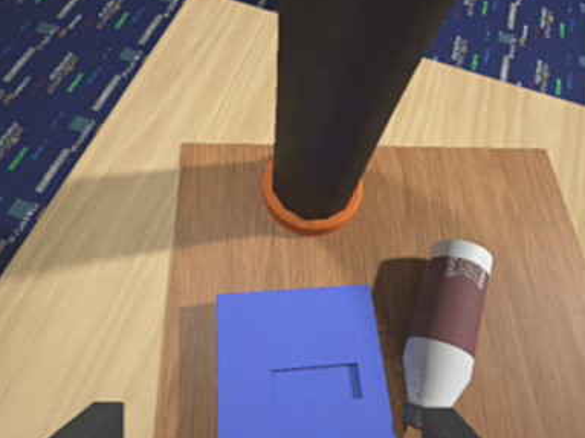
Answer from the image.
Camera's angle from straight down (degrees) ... 25
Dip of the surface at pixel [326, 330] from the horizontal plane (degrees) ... 0
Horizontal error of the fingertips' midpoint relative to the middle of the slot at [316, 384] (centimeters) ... 4
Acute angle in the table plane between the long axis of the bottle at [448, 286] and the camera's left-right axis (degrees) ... 69
